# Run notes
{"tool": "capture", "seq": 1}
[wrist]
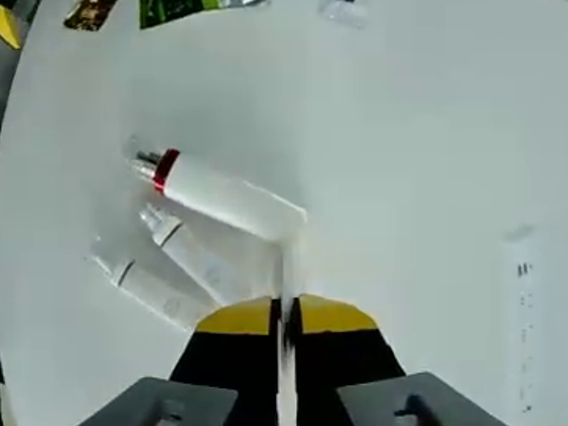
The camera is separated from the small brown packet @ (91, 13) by 0.308 m.
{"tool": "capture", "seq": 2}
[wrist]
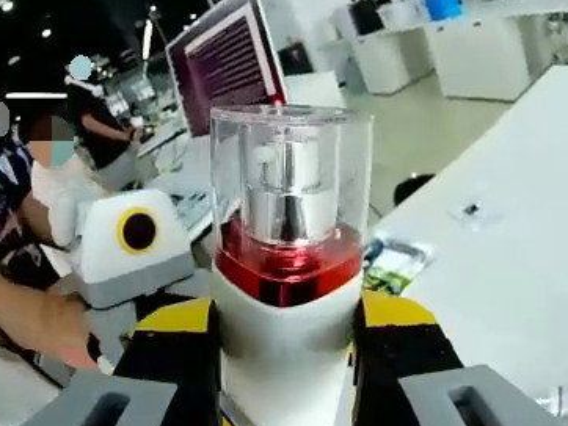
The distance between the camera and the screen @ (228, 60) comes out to 0.512 m.
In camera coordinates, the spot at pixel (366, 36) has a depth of 3.169 m.
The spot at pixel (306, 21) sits 3.861 m from the camera.
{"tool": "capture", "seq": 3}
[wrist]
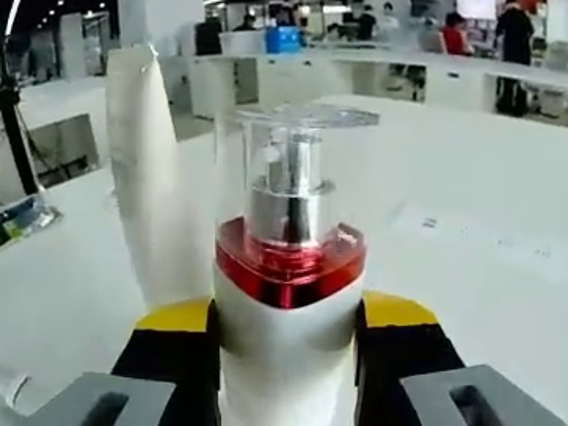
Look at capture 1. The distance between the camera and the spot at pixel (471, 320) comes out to 0.297 m.
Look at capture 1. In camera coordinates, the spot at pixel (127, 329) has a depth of 0.270 m.
